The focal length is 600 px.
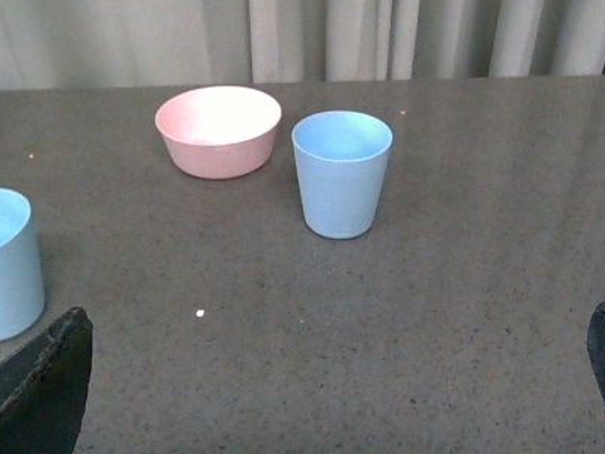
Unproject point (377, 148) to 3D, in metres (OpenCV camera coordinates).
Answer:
(0.060, -0.063, 0.475)

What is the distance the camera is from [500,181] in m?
0.56

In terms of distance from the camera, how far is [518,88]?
2.368 feet

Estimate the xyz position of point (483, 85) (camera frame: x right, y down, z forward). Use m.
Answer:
(0.222, -0.174, 0.730)

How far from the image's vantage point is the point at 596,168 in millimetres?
579

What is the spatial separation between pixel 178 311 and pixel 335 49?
42.0cm

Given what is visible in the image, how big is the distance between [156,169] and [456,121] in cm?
32.5

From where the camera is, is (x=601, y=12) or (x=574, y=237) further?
(x=601, y=12)

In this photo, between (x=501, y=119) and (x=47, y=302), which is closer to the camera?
(x=47, y=302)

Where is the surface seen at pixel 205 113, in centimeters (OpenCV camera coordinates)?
(-10.1, -11.9, 62.1)

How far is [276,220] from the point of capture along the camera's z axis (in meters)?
0.51

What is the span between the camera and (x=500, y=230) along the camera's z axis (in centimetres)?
50.1

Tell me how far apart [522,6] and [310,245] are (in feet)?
1.40

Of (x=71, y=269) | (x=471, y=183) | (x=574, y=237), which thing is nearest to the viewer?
(x=71, y=269)

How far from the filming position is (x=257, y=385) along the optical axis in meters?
0.38

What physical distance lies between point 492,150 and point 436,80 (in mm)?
172

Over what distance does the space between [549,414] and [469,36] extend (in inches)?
20.24

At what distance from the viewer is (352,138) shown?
1.636 ft

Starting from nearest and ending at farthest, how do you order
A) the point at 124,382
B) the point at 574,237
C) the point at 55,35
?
the point at 124,382 < the point at 574,237 < the point at 55,35

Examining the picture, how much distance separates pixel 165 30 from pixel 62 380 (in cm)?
67.2

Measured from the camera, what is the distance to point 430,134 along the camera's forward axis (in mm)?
629

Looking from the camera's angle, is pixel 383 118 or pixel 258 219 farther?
pixel 383 118

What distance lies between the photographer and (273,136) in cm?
56.6
